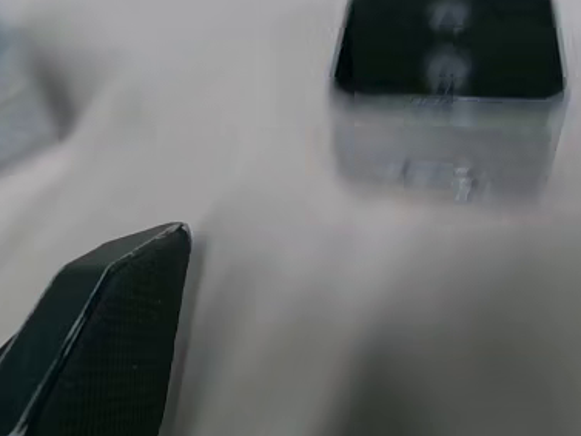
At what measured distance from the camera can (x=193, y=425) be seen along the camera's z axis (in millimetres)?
92

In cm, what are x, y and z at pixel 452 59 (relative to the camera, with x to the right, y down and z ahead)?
(3.0, -2.9, 10.9)

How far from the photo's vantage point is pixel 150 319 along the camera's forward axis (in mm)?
84

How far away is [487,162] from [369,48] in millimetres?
31

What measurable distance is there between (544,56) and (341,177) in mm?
44

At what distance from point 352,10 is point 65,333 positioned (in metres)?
0.08

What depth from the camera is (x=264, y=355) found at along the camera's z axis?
0.10 m

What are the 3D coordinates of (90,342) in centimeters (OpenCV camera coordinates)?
(-2.1, 1.3, 6.8)

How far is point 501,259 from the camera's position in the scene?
102 millimetres

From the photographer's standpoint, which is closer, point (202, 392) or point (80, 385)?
point (80, 385)

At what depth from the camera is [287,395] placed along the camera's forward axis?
0.09 m

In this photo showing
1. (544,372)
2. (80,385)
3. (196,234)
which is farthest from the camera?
(196,234)

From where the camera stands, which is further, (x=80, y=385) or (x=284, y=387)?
(x=284, y=387)

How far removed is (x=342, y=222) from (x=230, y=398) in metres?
0.04

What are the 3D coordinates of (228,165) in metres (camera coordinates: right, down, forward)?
(-0.012, -0.011, 0.123)

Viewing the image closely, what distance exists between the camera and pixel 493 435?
0.281 ft

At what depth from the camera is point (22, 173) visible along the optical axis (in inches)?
5.12

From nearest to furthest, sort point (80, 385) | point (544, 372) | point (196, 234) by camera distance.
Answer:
point (80, 385) → point (544, 372) → point (196, 234)

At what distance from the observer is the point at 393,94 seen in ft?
0.35

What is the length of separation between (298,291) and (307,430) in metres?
0.02

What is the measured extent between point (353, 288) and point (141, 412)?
0.04 meters

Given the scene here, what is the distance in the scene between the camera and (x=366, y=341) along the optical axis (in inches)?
3.81

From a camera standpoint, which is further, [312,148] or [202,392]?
[312,148]
